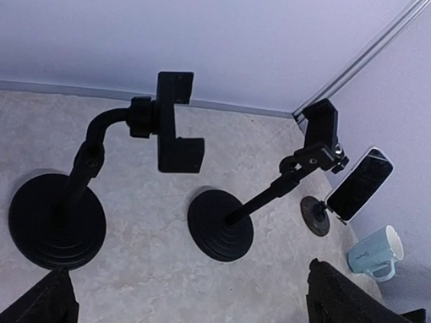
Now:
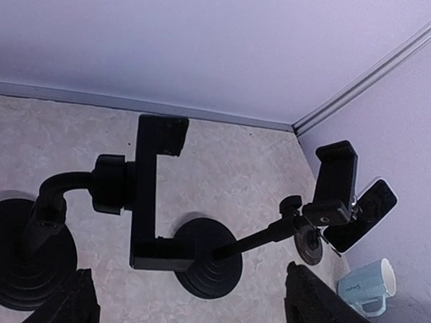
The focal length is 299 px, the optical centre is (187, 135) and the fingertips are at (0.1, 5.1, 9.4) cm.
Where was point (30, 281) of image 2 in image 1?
[65, 241]
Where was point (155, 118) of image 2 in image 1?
[170, 74]
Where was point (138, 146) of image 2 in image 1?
[159, 92]
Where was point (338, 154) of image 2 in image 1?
[319, 110]
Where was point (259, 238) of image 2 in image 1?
[263, 197]
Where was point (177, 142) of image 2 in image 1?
[186, 91]
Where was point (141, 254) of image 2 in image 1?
[168, 151]
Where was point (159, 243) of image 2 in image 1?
[179, 142]
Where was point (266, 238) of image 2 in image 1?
[270, 196]
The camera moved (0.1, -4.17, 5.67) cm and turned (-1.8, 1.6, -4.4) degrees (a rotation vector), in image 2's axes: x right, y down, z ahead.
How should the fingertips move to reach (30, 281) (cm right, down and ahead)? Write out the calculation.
Match in image 1: (65, 241)
Lens distortion: too large to triangulate
Depth by eye ≈ 22.5 cm
Right of the camera ≈ -14.5 cm
Down from the camera ≈ 13.4 cm
Offset = (right, down, depth) − fingertips = (-14.5, 13.4, 22.5) − (0.1, 5.1, 9.4) = (-14.6, 8.3, 13.1) cm
Would the fingertips close on that exact spot? no
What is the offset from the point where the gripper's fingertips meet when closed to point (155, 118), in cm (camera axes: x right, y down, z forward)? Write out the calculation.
Match in image 1: (170, 74)
Lens distortion: small
Corrected for the turn = (170, 74) rotated by (1.8, -1.6, 4.4) degrees = (167, 63)
Shift in y = 63 − 118 = -55 px
Pixels from centre = 63 − 135 = -72 px
Depth = (focal length × move down − pixels from centre × move ahead) / shift = (299 × (-4.17) − (-72) × 5.67) / (-55) = (-1246.83 − (-408.24)) / (-55) = -838.59 / (-55) = 15.2 cm
Right of the camera = (x − centre x) × depth / focal length = (155 − 187) × 15.2 / 299 = -1.6 cm
Down from the camera = (y − centre y) × depth / focal length = (118 − 135) × 15.2 / 299 = -0.9 cm
Offset = (right, down, depth) − fingertips = (-1.6, -0.9, 15.2) − (0.1, 5.1, 9.4) = (-1.7, -6.0, 5.8) cm
Would the fingertips close on that exact spot? no
